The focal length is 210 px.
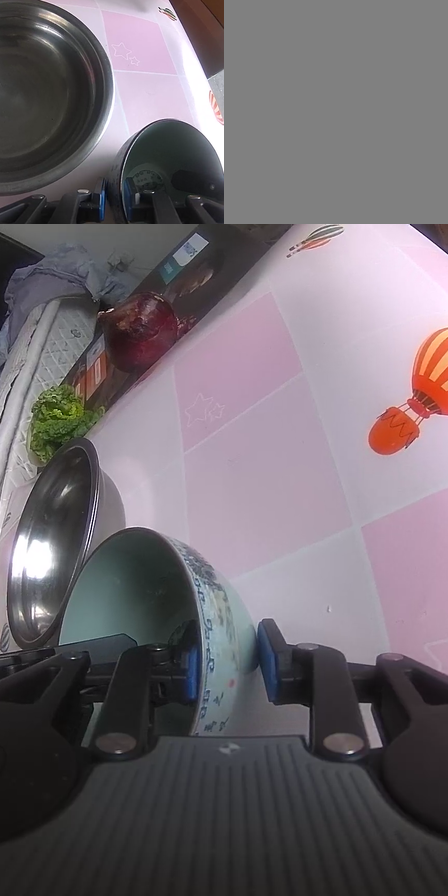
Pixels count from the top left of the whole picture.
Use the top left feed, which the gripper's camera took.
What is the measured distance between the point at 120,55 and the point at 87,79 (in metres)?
0.094

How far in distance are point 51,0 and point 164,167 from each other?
24.6cm

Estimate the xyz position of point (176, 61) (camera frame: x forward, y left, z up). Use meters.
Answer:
(0.296, -0.095, 0.077)

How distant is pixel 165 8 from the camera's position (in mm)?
365

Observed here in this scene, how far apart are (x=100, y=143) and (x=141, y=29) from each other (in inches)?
7.24

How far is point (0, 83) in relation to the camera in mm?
167

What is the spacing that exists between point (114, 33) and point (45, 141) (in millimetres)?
171

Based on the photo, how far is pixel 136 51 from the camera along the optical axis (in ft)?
0.873

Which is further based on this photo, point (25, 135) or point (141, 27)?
point (141, 27)

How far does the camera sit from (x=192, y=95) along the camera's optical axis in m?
0.282

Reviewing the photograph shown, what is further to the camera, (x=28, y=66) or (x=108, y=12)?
(x=108, y=12)

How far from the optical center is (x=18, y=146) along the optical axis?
156 mm

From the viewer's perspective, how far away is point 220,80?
125.6 cm

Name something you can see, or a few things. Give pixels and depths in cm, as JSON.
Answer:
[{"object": "large steel bowl", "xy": [9, 93], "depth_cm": 16.9}, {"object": "teal ceramic bowl", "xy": [168, 149], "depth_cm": 18.2}]

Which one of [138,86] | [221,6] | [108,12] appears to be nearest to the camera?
[138,86]

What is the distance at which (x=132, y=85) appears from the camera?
0.789 ft

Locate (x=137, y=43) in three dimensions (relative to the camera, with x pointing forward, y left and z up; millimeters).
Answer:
(274, -35, 94)

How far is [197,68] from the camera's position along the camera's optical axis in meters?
0.321
